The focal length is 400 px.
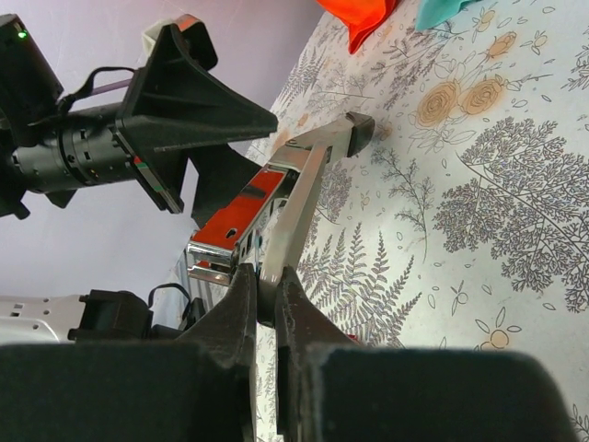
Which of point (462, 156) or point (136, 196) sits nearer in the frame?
point (462, 156)

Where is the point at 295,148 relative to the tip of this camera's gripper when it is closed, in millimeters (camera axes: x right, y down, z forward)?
(10, -60, 74)

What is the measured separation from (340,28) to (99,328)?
47.7 centimetres

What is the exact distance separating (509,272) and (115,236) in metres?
0.673

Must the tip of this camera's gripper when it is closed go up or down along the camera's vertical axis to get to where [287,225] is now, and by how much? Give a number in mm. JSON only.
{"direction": "up", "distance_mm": 18}

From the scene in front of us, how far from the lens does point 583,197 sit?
19.9 cm

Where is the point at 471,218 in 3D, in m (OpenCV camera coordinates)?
(0.107, -0.001, 0.247)

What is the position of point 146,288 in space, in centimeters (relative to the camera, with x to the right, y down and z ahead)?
(-29.9, 13.6, 78.4)

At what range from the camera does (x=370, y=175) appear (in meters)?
0.351

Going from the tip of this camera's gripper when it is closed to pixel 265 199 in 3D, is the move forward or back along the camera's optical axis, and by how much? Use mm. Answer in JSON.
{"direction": "forward", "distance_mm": 30}

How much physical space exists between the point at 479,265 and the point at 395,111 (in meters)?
0.177

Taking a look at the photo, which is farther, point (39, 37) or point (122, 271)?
point (122, 271)

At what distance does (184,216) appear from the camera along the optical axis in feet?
2.441

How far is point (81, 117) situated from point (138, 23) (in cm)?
41.5

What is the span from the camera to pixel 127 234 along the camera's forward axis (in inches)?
28.59

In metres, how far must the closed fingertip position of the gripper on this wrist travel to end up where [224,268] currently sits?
0.017

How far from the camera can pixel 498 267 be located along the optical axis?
0.725 feet

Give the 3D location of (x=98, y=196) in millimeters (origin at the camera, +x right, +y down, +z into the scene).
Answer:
(-345, -43, 680)

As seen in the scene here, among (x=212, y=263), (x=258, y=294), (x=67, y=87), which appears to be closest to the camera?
(x=258, y=294)

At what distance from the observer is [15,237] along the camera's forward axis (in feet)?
2.171

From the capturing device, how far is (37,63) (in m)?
0.240

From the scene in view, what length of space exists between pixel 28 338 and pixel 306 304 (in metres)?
0.418

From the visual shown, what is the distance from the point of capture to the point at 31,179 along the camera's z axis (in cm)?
26.4

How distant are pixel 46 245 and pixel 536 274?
2.437 ft

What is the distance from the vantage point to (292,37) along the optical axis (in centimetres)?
66.0

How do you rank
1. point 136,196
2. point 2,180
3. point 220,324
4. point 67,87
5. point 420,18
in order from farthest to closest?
point 136,196
point 67,87
point 420,18
point 2,180
point 220,324

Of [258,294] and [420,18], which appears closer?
[258,294]
